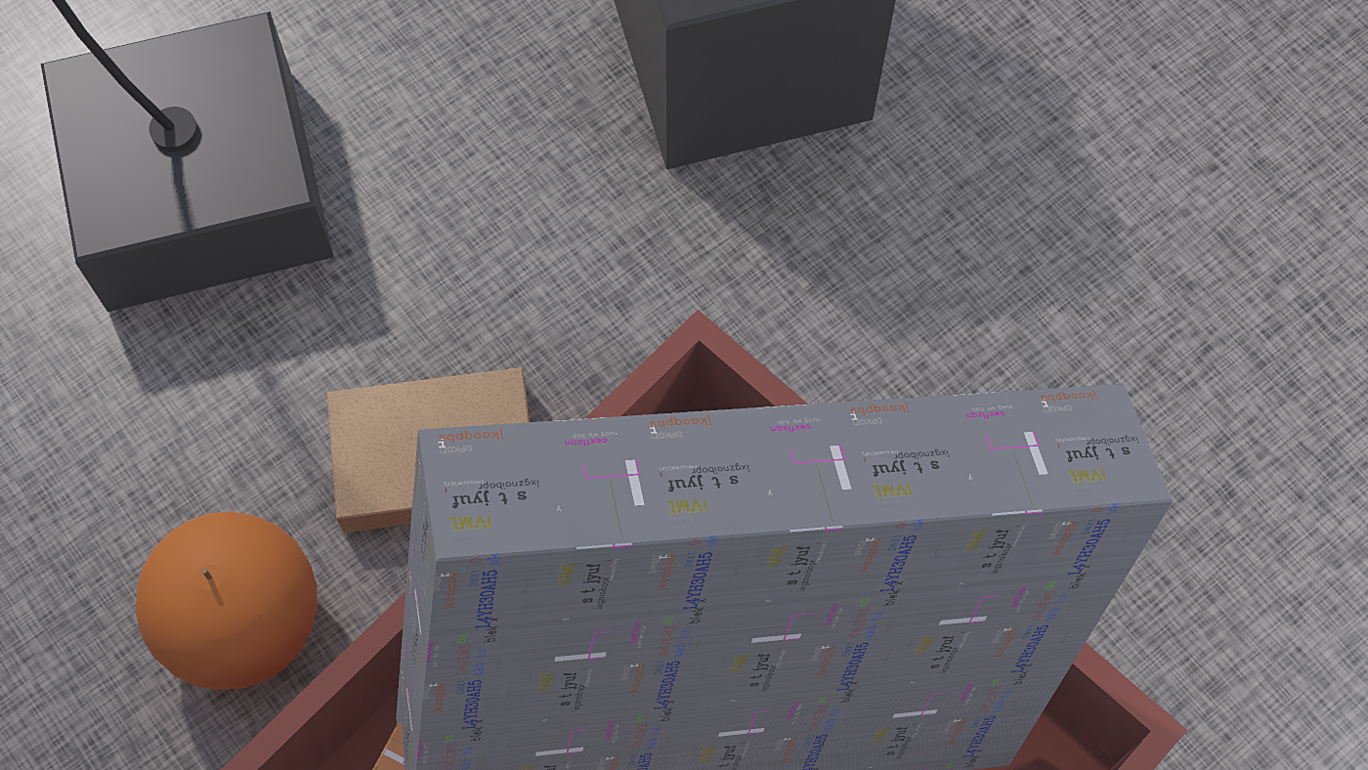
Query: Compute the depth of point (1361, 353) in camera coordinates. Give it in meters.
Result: I'd say 1.011 metres.
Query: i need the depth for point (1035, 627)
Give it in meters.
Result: It's roughly 0.768 metres from the lens.
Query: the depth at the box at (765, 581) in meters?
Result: Maybe 0.697 metres.
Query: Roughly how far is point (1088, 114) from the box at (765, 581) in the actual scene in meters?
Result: That's roughly 0.471 metres.
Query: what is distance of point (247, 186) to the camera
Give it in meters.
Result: It's 0.973 metres away.
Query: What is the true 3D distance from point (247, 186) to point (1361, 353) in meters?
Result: It comes to 0.584 metres.
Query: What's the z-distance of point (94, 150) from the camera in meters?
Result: About 0.980 metres.
